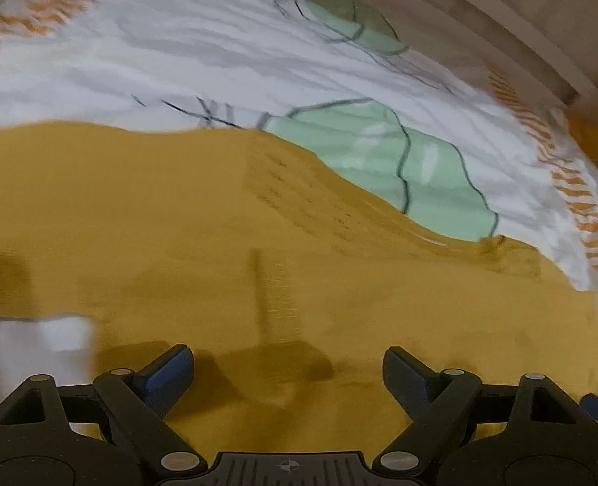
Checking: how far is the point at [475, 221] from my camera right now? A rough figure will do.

roughly 0.30m

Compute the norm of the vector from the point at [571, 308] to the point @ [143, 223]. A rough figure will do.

roughly 0.37m

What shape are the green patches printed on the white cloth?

They are rounded, blob-like shapes with dark curving lines around and across them.

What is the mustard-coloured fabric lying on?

It is lying on a white patterned cloth.

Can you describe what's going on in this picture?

A black two-fingered gripper is held open over a piece of mustard-yellow fabric, which may be a garment. The fabric is spread over a white cloth printed with green shapes, dark lines and orange stripes. The gripper's shadow seems to fall across the yellow fabric.

